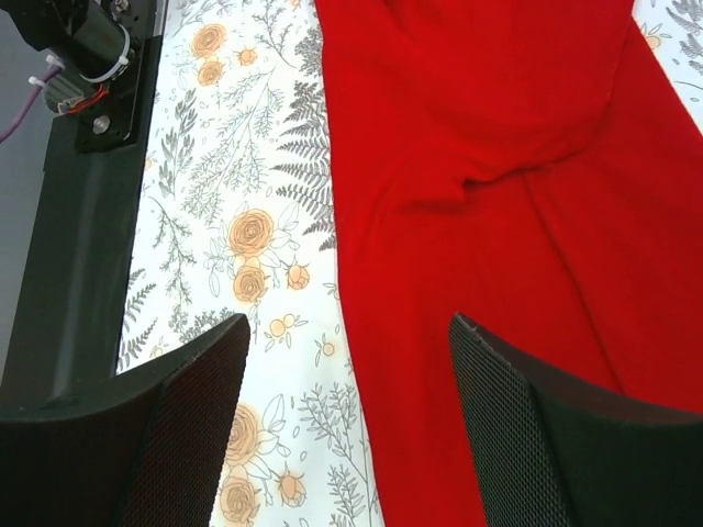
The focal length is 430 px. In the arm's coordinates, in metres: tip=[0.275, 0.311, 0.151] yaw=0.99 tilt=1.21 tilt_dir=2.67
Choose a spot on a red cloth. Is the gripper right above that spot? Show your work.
Red cloth: at (519, 145)
Spot straight below the gripper: (408, 363)
Offset right in the image: about 0.079 m
Offset up in the image: about 0.133 m
Image right, in the arm's axes = (cos(yaw), sin(yaw)) = (cos(0.99), sin(0.99)) = (0.549, 0.836)
Image up, in the arm's axes = (-sin(yaw), cos(yaw)) = (-0.836, 0.549)
Move = offset right * image right + offset up * image up = 0.079 * (0.549, 0.836) + 0.133 * (-0.836, 0.549) = (-0.068, 0.139) m
New position = tip + move = (0.275, 0.311) + (-0.068, 0.139) = (0.207, 0.450) m
Length of the move = sqrt((-0.068)^2 + 0.139^2) = 0.155 m
Lined up (within 0.02 m)? 0.155 >= 0.02, so no
